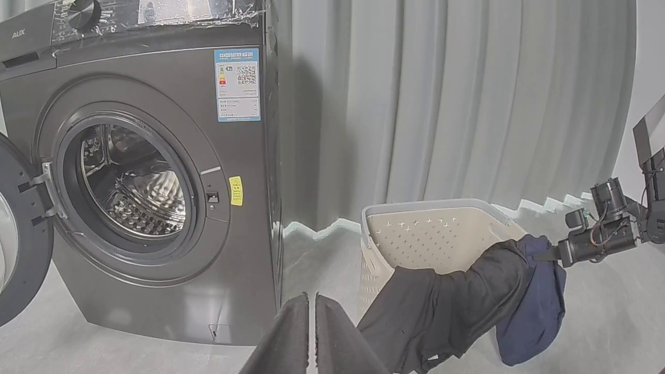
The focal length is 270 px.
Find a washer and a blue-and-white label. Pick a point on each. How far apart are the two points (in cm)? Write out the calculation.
Washer: at (150, 173), depth: about 76.2 cm
Blue-and-white label: at (236, 84), depth: about 39.2 cm
Offset in the image plane: about 41.3 cm
Depth offset = 76.2 - 39.2 = 37.0 cm
Distance = sqrt(offset in the image plane^2 + depth offset^2) = sqrt(41.3^2 + 37.0^2) = 55.4 cm
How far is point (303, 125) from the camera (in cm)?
100.0
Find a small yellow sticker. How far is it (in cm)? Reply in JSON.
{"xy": [236, 190], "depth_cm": 45.0}
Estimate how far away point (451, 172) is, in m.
1.094
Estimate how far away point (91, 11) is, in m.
0.321
